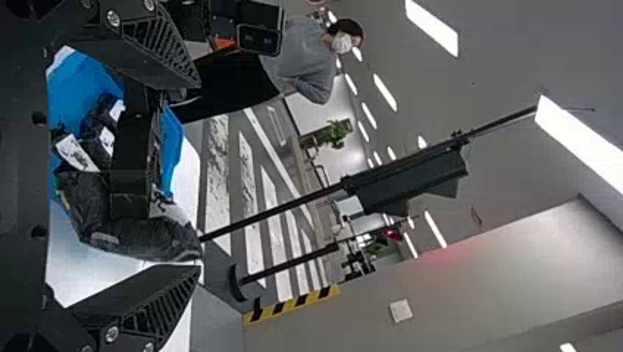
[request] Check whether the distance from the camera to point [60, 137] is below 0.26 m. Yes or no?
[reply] no
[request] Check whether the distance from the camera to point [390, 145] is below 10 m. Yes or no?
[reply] yes
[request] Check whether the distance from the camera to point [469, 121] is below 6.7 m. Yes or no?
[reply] yes
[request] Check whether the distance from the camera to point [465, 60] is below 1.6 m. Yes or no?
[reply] no
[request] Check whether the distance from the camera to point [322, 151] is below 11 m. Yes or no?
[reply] yes
